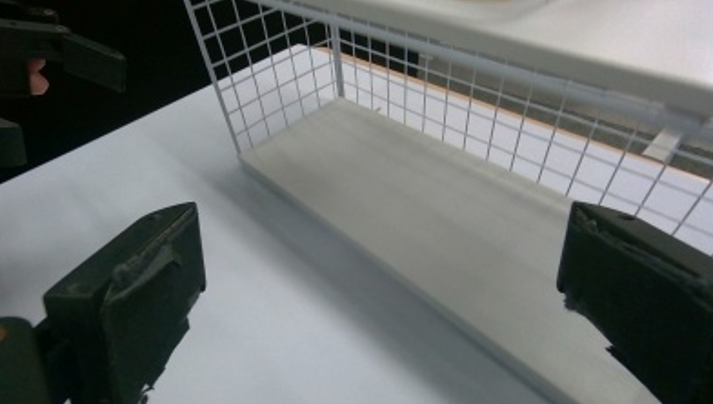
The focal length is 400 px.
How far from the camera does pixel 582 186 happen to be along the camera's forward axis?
0.360 meters

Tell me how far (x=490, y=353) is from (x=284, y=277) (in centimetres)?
16.3

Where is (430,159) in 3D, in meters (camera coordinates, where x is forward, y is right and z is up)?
(0.385, 0.071, 0.042)

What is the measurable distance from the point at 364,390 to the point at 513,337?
10.1cm

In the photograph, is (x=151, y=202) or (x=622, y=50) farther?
(x=151, y=202)

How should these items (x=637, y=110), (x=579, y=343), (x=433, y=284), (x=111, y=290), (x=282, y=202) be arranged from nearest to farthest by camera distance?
(x=111, y=290), (x=637, y=110), (x=579, y=343), (x=433, y=284), (x=282, y=202)

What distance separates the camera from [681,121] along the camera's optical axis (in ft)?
0.381

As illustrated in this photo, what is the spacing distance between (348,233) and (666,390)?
0.265 m

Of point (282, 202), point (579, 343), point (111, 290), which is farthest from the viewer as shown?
point (282, 202)

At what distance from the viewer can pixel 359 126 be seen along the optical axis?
1.431 ft

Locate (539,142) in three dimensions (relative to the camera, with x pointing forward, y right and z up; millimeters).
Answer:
(415, 190, 62)

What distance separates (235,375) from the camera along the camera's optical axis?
26.9 centimetres

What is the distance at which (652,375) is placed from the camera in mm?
71

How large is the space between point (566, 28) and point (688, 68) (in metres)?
0.040

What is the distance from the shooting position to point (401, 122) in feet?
1.419

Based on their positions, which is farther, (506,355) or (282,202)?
(282,202)

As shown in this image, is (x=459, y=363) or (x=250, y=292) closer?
(x=459, y=363)

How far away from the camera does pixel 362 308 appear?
0.296m

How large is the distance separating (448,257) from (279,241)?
146 millimetres

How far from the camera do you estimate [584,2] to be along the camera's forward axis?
154 mm

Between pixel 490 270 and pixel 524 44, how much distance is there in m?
0.192

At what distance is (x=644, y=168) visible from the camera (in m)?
0.377

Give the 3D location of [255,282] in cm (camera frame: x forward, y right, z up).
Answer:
(32.1, -8.2, -6.6)
